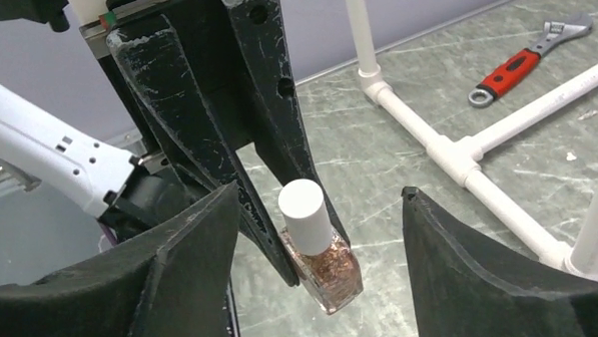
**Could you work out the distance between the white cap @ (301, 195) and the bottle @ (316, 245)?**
0.024 m.

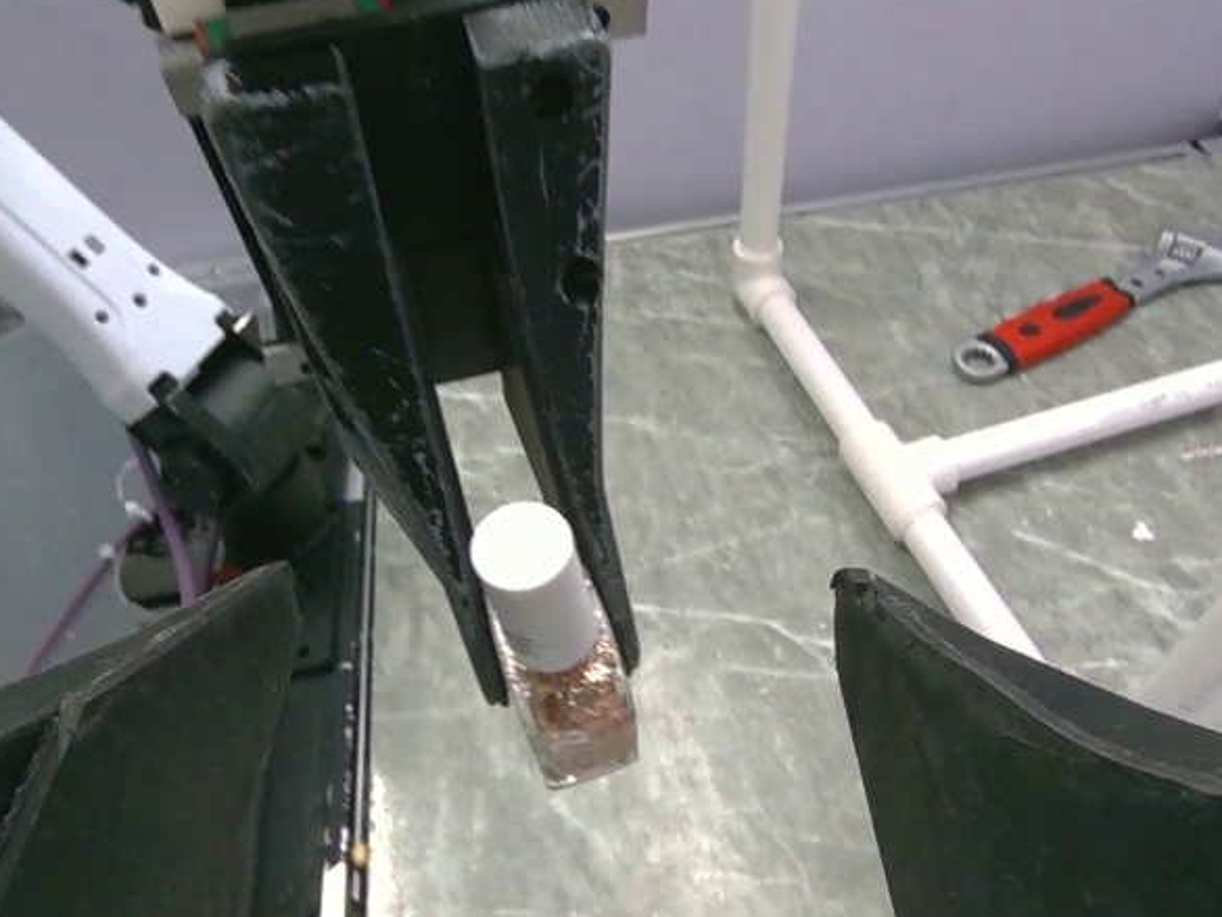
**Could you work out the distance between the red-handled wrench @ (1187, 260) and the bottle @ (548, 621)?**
0.656 m.

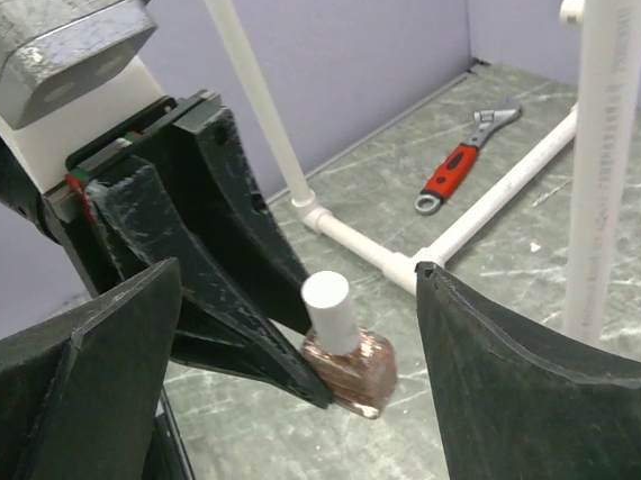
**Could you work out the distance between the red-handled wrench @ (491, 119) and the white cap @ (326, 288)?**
0.620 m.

